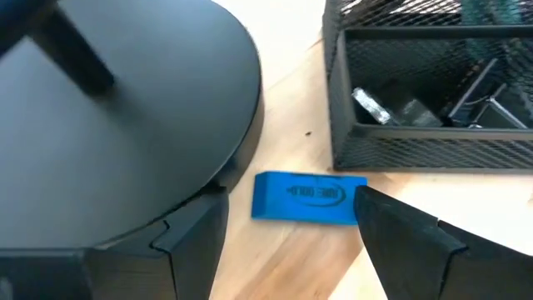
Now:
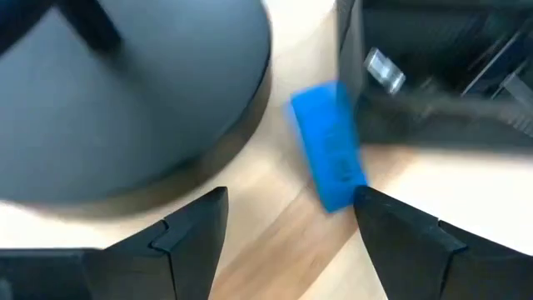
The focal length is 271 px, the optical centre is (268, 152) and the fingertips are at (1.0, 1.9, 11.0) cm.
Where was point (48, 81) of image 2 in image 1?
[46, 127]
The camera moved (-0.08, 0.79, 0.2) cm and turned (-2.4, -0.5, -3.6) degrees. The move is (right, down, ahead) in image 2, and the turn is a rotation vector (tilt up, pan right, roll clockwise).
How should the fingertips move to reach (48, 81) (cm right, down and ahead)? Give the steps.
Match in image 1: (46, 127)
Lens distortion: small
With the camera's turn undone = (46, 127) rotated by (2.4, 0.5, 3.6) degrees = (51, 102)
Parallax in y = 102 - 81 = 21 px
Pixels from centre = 102 - 152 = -50 px
Depth = (focal length * move down - pixels from centre * move ahead) / parallax = (271 * 0.79 - (-50) * 0.2) / 21 = (214.09 - (-10)) / 21 = 224.09 / 21 = 10.7 cm
Right of the camera = (x - centre x) * depth / focal length = (48 - 268) * 10.7 / 271 = -8.7 cm
Down from the camera = (y - centre y) * depth / focal length = (81 - 152) * 10.7 / 271 = -2.8 cm
Offset = (right, down, depth) - fingertips = (-8.7, -2.8, 10.7) - (1.0, 1.9, 11.0) = (-9.7, -4.7, -0.3) cm
Would closing now pinch that exact spot? no
